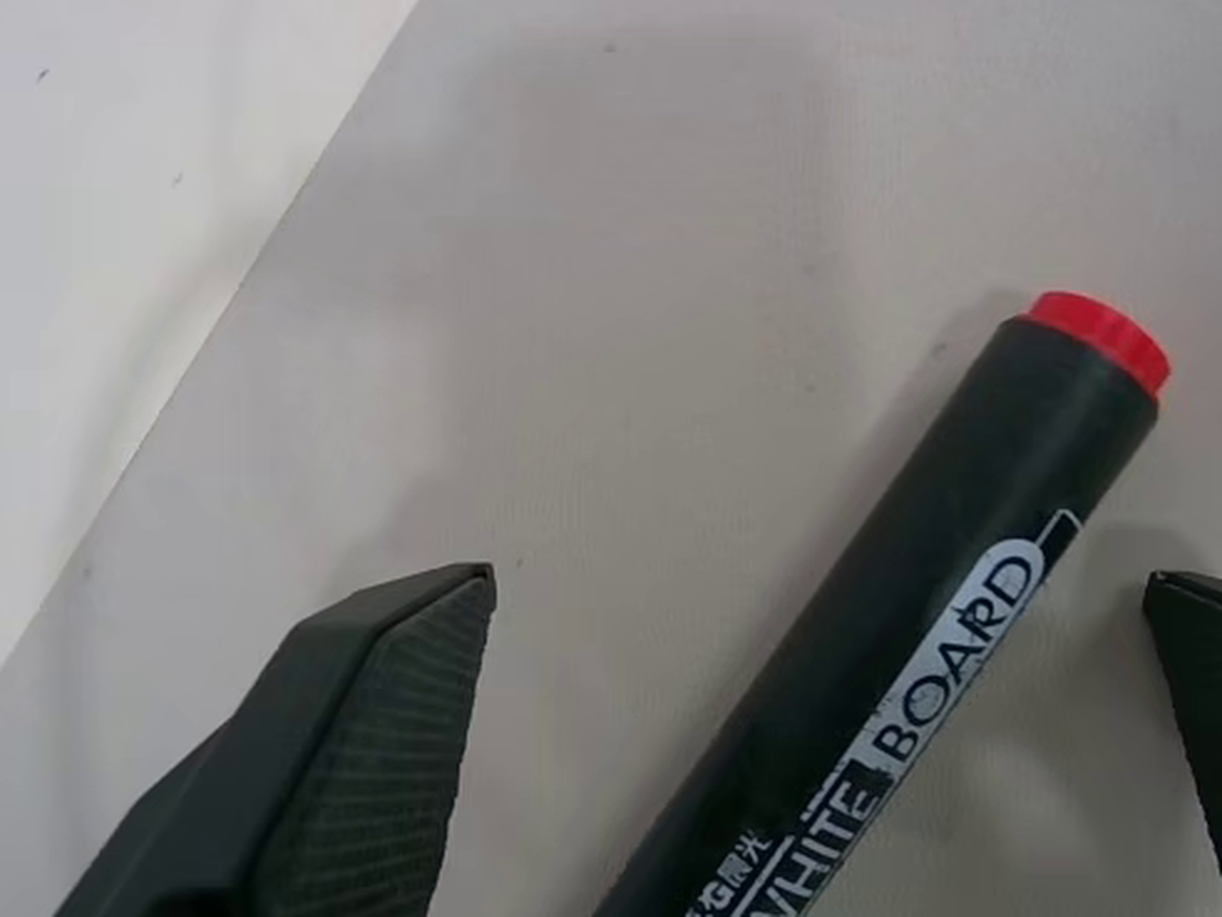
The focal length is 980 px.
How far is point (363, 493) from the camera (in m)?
0.145
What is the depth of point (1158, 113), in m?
0.108
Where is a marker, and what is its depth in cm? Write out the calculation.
Position in the image: (1049, 416)
Endpoints: (748, 692), (893, 792)
Apparent span = sqrt((893 - 748)**2 + (792 - 692)**2) = 176 px
True span ~ 1.7 cm
Depth = focal length * true span / apparent span = 980 * 1.7 / 176 = 9.5 cm
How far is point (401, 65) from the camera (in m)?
0.158
